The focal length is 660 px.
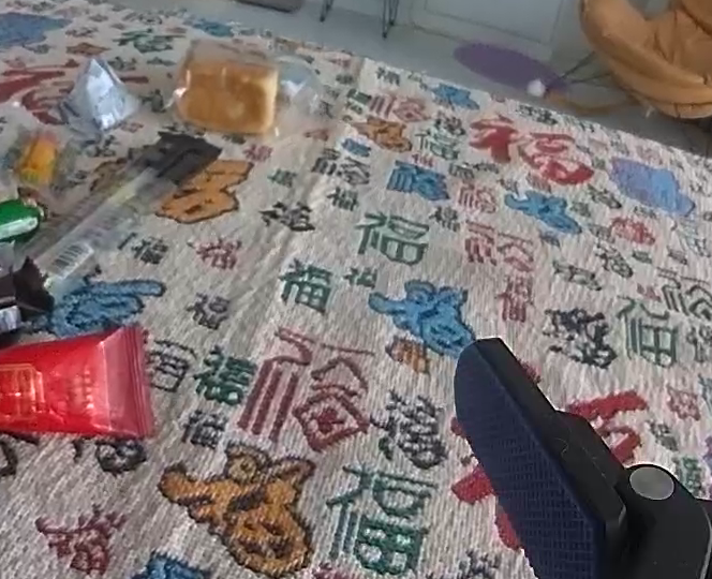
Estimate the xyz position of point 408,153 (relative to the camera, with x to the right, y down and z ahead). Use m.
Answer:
(0.041, -0.101, 0.497)

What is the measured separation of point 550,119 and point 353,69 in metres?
0.210

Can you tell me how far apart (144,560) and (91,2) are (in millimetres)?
638

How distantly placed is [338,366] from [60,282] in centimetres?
13.3

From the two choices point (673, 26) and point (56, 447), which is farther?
point (673, 26)

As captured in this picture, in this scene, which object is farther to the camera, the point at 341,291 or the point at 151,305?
the point at 341,291

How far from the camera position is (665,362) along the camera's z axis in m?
0.362

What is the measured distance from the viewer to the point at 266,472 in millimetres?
248

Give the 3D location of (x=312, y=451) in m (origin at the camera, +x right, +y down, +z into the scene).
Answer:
(-0.015, 0.066, 0.263)

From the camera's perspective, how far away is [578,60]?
2690mm

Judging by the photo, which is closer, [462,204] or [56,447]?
[56,447]

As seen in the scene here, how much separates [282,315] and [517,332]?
5.10 inches

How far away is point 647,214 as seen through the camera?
515 mm

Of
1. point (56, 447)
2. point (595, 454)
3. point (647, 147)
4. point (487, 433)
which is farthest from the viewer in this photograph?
point (647, 147)

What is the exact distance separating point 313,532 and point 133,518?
63mm

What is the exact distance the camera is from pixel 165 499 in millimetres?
223

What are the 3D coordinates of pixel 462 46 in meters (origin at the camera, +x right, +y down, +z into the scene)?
(0.475, -0.985, 2.625)

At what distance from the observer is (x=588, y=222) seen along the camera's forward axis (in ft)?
1.571

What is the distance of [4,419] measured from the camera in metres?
0.214

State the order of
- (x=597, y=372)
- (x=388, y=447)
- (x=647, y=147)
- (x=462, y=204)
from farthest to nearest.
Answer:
(x=647, y=147)
(x=462, y=204)
(x=597, y=372)
(x=388, y=447)

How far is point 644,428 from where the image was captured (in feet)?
1.029

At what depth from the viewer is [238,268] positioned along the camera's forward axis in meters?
0.342

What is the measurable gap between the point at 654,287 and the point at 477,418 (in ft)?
1.204
